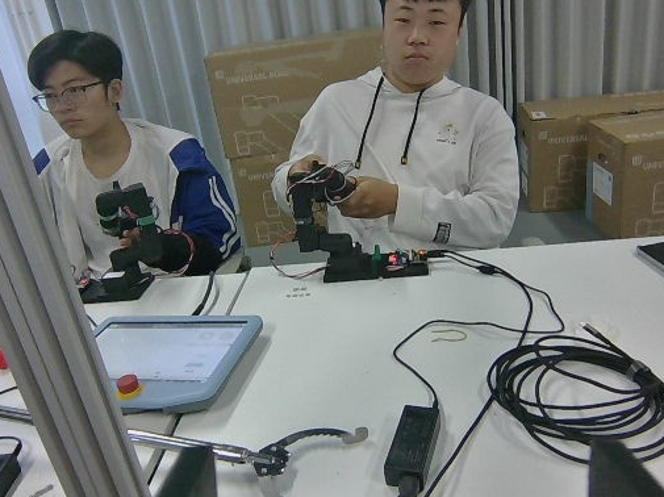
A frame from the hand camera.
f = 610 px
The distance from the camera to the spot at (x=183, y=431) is 3ft.
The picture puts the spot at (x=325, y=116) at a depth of 4ft.
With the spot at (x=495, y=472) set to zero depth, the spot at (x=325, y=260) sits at 2ft.
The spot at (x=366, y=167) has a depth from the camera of 4ft.
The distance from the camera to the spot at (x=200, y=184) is 5ft.
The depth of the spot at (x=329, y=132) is 4ft.
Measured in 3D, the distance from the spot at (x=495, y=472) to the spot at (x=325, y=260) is 2ft.
